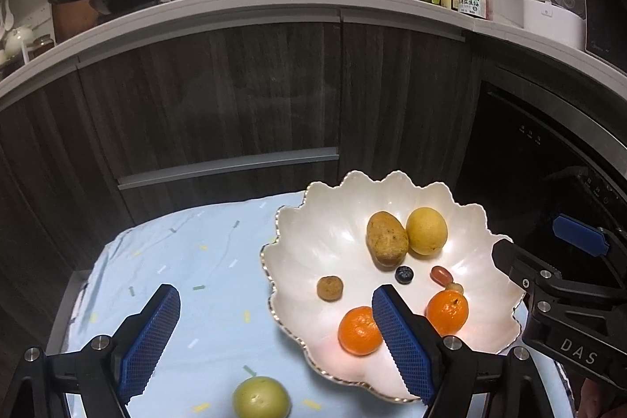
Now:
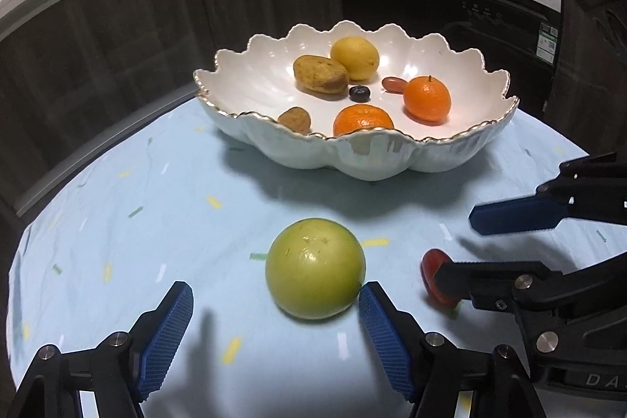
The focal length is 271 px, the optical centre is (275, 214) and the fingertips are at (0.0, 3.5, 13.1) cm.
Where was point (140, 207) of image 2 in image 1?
[203, 286]
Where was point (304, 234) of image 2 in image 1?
[257, 391]
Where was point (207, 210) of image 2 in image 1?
[239, 321]
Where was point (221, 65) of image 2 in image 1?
[308, 200]
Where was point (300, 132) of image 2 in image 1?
[326, 302]
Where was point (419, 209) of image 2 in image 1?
[355, 401]
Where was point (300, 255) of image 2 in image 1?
[248, 398]
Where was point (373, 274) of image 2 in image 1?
out of view
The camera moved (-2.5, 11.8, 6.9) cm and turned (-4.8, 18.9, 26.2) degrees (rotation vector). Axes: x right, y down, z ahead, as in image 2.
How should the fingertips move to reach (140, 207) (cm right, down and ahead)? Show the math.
In image 1: (203, 286)
Lens distortion: too large to triangulate
Estimated depth ≈ 20.4 cm
Right of the camera ≈ -11.1 cm
Down from the camera ≈ -0.6 cm
Offset = (right, down, depth) - fingertips = (-11.1, -0.6, 20.4) - (0.0, 3.5, 13.1) = (-11.1, -4.1, 7.3) cm
Between the fingers? no
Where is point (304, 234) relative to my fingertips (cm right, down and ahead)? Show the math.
In image 1: (257, 391)
Lens distortion: too large to triangulate
Estimated depth ≈ 11.4 cm
Right of the camera = (x - centre x) × depth / focal length = (304 - 275) × 11.4 / 271 = 1.2 cm
Down from the camera = (y - centre y) × depth / focal length = (234 - 214) × 11.4 / 271 = 0.8 cm
Offset = (right, down, depth) - fingertips = (1.2, 0.8, 11.4) - (0.0, 3.5, 13.1) = (1.2, -2.7, -1.7) cm
Between the fingers? no
